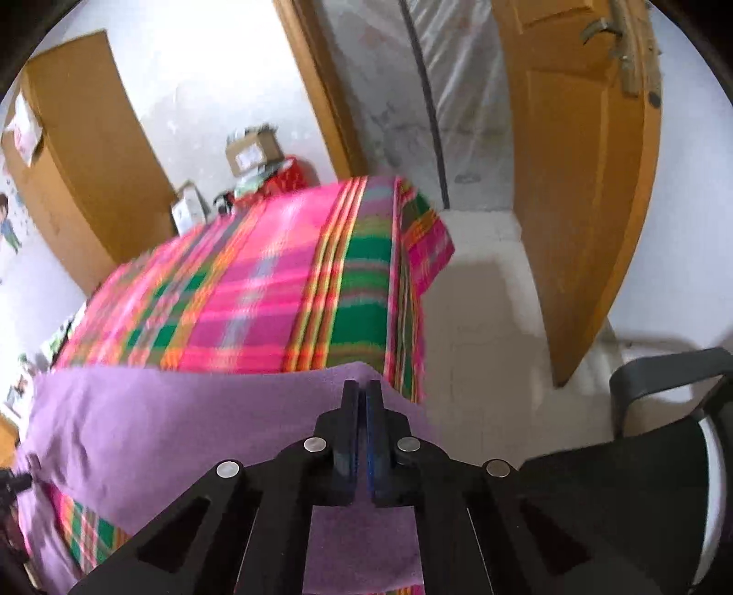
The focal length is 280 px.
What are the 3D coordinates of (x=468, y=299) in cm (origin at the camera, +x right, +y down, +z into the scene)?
(41.8, -6.0, 109.7)

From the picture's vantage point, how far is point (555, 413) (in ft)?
2.321

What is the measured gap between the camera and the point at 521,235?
1.254 metres

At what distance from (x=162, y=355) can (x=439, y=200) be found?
1.533 metres

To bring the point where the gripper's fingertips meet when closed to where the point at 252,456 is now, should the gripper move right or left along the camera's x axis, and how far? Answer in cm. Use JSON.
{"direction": "left", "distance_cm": 6.4}

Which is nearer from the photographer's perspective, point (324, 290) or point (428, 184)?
point (324, 290)

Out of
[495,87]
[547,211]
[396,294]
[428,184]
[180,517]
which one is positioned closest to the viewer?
[180,517]

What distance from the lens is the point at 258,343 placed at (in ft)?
0.648

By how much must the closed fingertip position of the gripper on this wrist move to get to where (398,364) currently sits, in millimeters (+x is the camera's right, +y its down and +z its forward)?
(20, -4, 52)

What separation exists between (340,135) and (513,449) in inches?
51.31

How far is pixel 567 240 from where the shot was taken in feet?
2.088

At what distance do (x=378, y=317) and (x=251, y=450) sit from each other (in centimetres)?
11.5

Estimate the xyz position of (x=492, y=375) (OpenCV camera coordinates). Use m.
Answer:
(0.423, 0.206, 0.867)

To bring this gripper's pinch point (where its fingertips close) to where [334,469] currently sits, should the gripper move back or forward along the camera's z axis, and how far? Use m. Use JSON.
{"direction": "back", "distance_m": 0.059}

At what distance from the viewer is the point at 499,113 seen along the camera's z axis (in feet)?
3.252

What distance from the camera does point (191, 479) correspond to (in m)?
0.128

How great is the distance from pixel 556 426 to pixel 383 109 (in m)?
1.480

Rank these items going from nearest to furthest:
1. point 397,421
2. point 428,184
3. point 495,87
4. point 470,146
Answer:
1. point 397,421
2. point 495,87
3. point 470,146
4. point 428,184

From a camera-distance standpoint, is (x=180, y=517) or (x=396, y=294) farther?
(x=396, y=294)

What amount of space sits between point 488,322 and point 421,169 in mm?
871

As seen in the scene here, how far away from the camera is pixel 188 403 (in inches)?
6.73

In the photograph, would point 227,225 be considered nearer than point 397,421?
No

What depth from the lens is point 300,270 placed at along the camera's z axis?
24.2 cm

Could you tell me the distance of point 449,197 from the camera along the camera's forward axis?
4.693ft

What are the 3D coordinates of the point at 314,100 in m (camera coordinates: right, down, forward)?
(-0.202, -0.841, 0.874)

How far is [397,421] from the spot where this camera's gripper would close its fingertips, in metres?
0.034

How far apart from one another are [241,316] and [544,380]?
3.039 feet
